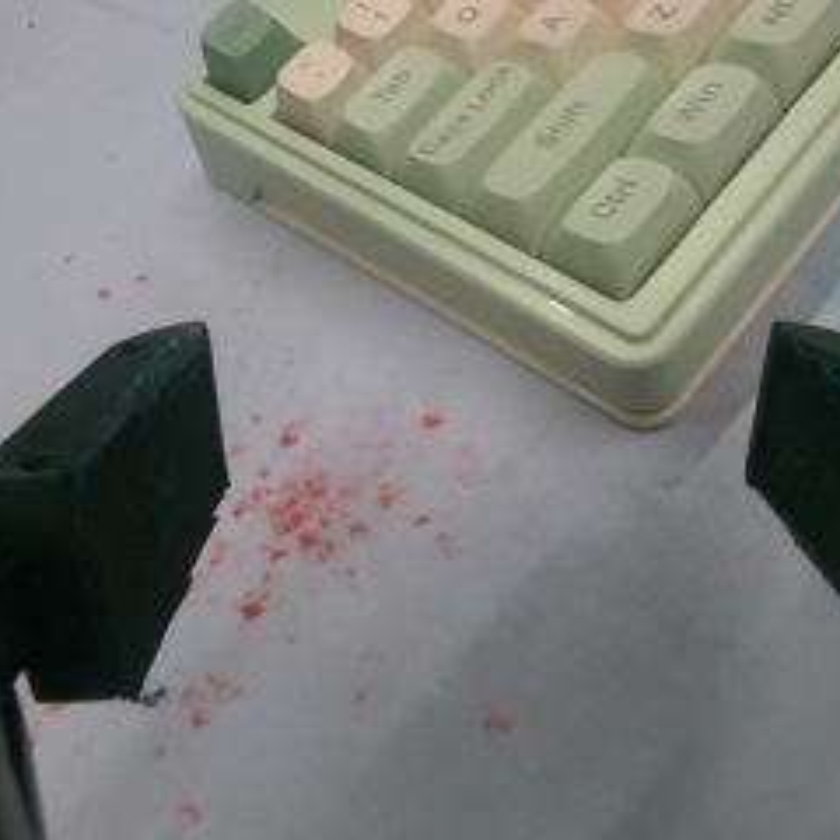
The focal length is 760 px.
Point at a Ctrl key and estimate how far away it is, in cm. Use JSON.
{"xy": [631, 218], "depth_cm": 12.2}
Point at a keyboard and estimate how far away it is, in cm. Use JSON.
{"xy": [586, 166], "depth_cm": 13.2}
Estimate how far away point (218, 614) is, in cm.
14.7
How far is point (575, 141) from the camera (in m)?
0.132
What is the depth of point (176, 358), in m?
0.095
